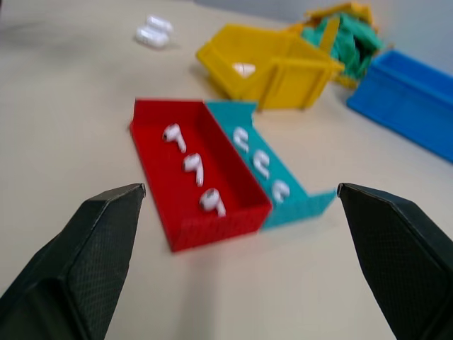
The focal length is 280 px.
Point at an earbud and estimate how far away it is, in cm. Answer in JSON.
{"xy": [209, 201], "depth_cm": 22.9}
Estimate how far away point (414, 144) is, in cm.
49.2
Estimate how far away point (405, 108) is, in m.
0.470
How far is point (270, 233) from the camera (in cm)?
23.9
